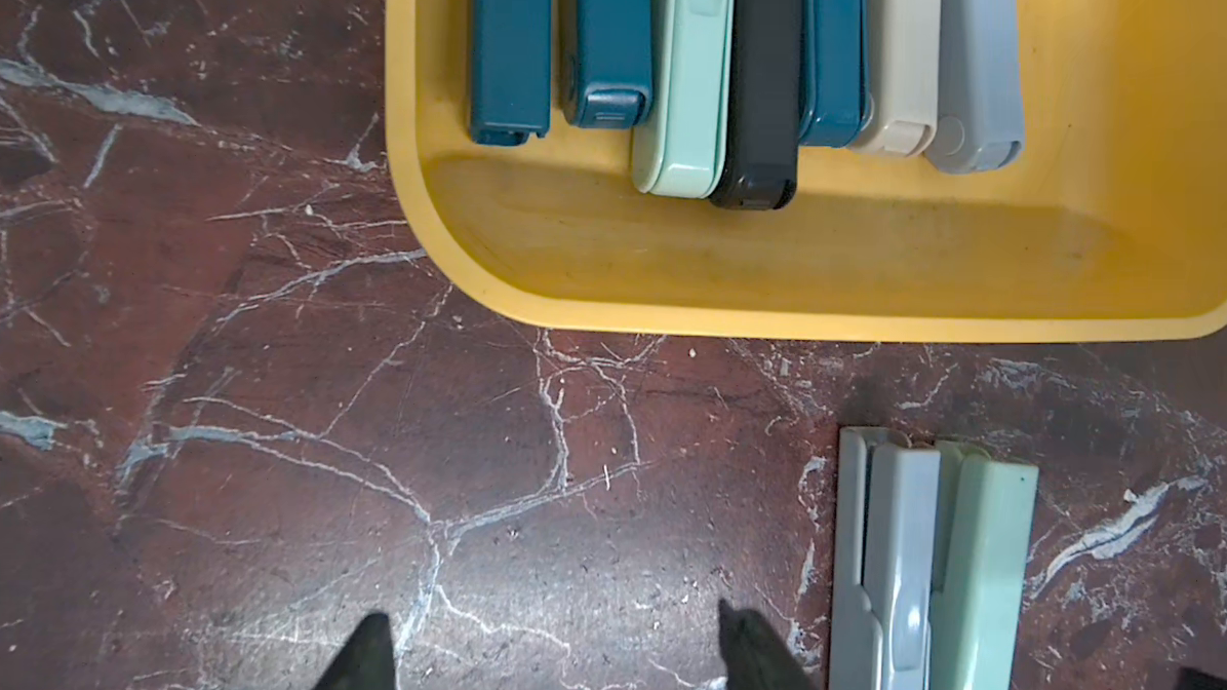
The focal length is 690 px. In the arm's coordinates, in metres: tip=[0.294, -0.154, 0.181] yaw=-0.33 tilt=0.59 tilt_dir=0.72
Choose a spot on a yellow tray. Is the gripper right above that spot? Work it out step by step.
Yellow tray: pixel (1111, 240)
Where the gripper would land: (415, 414)
Gap right in the picture: about 0.322 m
Gap up in the picture: about 0.063 m
Picture right, in the arm's axes = (cos(yaw), sin(yaw)) = (cos(-0.33), sin(-0.33)) = (0.946, -0.324)
Picture up, in the arm's axes = (-sin(yaw), cos(yaw)) = (0.324, 0.946)
Move = gap right * picture right + gap up * picture up = 0.322 * (0.946, -0.324) + 0.063 * (0.324, 0.946) = (0.325, -0.045) m
Goal = tip + move = (0.294, -0.154) + (0.325, -0.045) = (0.619, -0.199) m
Distance to move = sqrt(0.325^2 + (-0.045)^2) = 0.328 m
Lined up (within 0.02 m)? 0.328 >= 0.02, so no
